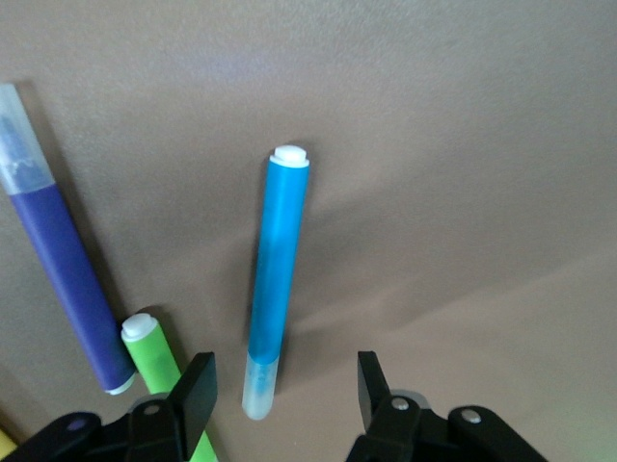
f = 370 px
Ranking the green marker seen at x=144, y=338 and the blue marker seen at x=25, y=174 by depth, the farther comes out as the green marker.
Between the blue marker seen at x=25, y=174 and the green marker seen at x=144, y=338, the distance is 78 mm.
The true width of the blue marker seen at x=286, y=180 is 15 mm.
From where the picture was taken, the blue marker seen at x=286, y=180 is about 140 mm away.
